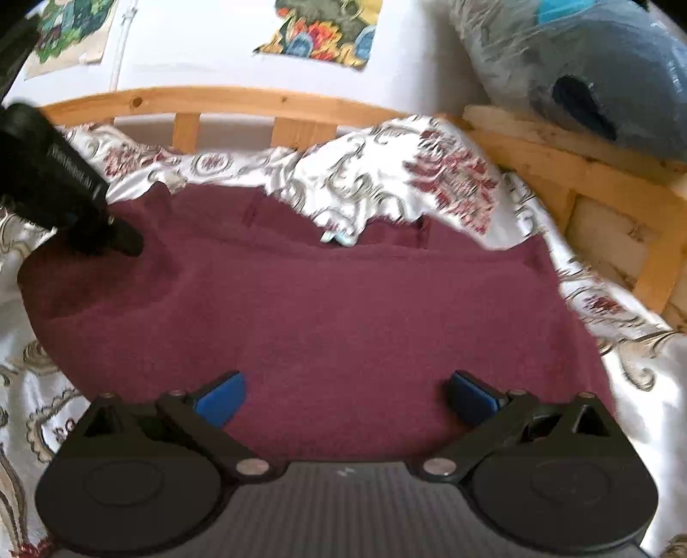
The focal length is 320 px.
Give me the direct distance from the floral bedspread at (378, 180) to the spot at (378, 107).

26.5 centimeters

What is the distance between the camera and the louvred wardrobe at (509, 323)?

I'd need a view that shows the louvred wardrobe, and this one doesn't.

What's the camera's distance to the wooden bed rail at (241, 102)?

46.7 centimeters

